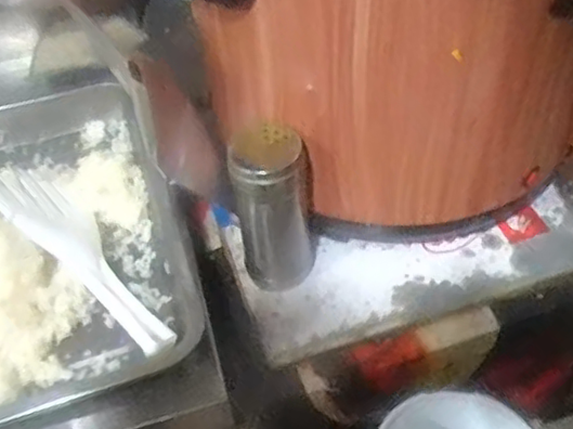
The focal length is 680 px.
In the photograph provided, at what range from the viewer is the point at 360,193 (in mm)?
605

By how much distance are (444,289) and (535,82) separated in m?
0.210

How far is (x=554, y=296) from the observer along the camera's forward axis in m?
0.637

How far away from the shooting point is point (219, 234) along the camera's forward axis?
0.712m

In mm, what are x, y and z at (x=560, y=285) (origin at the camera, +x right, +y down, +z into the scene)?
(258, 67, 638)

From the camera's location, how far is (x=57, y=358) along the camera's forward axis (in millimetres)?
578

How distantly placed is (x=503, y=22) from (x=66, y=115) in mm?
493

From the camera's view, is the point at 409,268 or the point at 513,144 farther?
the point at 409,268

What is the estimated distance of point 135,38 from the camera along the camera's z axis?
88.0cm

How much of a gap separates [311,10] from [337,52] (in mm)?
39

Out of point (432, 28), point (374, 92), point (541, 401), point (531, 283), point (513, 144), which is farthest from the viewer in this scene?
point (541, 401)

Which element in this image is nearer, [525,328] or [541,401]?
[525,328]

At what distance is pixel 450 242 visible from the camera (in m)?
0.671

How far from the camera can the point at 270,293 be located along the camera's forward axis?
0.647m

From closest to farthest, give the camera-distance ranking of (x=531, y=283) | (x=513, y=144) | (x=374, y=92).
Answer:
1. (x=374, y=92)
2. (x=513, y=144)
3. (x=531, y=283)

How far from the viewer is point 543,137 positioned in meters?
0.588

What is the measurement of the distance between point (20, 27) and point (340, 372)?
1.817 ft

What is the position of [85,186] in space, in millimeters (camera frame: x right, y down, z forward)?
(-208, -29, 710)

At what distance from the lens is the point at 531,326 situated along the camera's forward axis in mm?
647

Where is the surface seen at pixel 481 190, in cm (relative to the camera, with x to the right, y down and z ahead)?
(17.3, -2.2, 60.0)

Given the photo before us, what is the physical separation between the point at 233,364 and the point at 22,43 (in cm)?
47.9

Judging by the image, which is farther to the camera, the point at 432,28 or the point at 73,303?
the point at 73,303

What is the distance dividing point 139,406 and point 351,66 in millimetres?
312
